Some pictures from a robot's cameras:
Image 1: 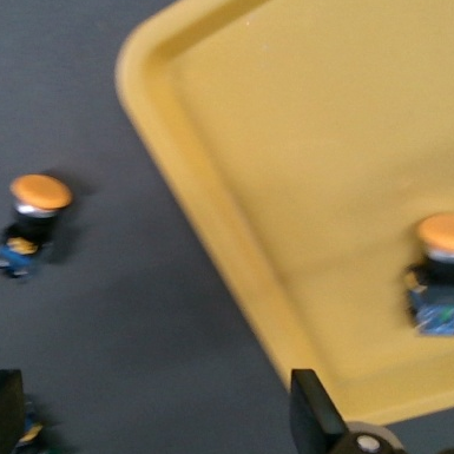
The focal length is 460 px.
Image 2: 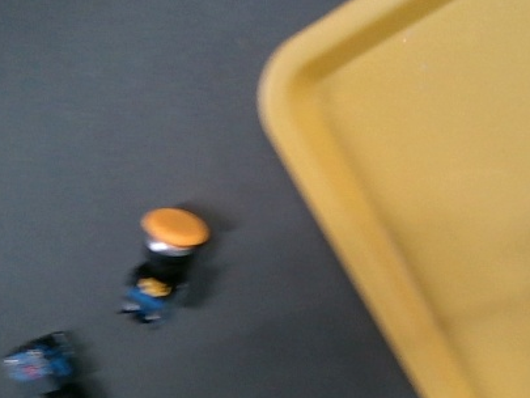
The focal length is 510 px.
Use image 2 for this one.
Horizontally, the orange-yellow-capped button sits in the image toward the left.
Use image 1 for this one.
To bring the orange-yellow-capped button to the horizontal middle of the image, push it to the right.
